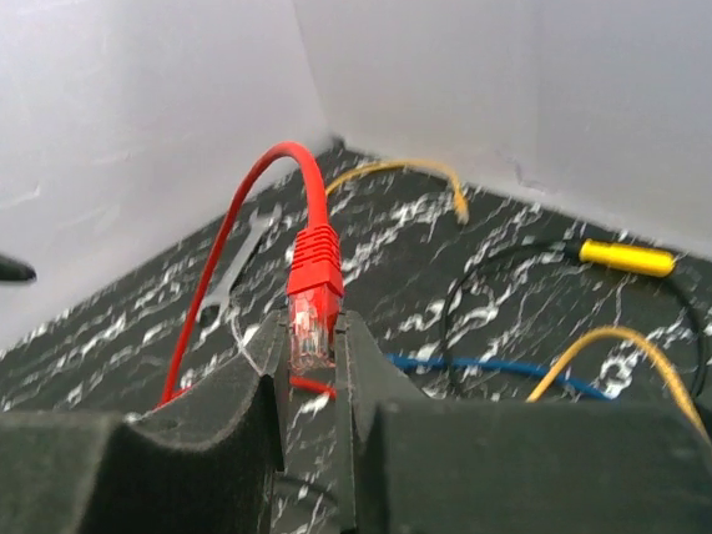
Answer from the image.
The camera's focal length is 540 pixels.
As for the red plug at <313, 287> and the yellow plug at <640, 260>, the farther away is the yellow plug.
